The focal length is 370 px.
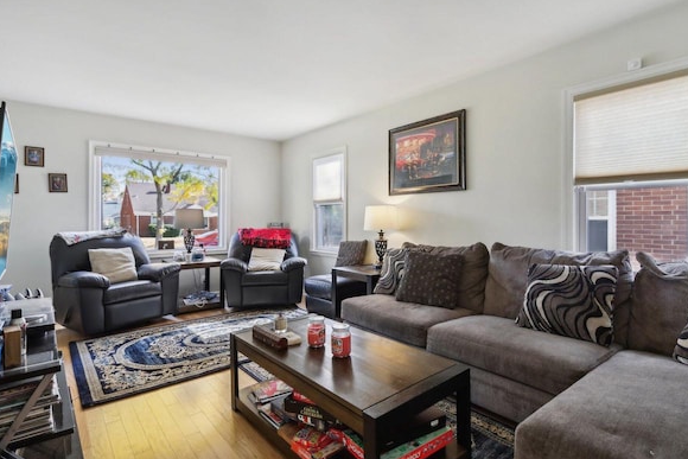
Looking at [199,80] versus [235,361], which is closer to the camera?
[235,361]

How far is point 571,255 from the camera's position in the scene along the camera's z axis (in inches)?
90.2

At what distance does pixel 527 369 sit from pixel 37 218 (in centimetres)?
482

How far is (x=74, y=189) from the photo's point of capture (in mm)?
4218

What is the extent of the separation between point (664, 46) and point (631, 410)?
2.23 metres

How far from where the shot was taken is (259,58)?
286 centimetres

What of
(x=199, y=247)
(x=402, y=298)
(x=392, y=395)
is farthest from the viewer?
(x=199, y=247)

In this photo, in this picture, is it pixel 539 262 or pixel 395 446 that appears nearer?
pixel 395 446

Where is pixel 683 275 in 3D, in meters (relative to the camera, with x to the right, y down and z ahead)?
(1.73, 0.23, 1.83)

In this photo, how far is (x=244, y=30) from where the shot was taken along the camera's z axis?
2.43 meters

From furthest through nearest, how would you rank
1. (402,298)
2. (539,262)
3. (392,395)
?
1. (402,298)
2. (539,262)
3. (392,395)

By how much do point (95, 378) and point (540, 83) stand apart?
12.6 feet

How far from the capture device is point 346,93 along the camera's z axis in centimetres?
363

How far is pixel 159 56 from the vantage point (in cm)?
282

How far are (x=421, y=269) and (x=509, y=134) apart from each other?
1332 mm

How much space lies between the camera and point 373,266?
12.8ft

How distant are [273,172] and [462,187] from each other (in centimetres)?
336

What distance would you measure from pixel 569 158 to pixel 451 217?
43.1 inches

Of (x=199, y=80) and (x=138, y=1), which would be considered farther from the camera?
(x=199, y=80)

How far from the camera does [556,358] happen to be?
171 cm

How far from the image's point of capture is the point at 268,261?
4649mm

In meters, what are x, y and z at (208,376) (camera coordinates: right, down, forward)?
(-0.94, 1.02, 2.58)

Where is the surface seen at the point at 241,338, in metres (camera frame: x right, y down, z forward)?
(-0.57, 0.61, 2.07)
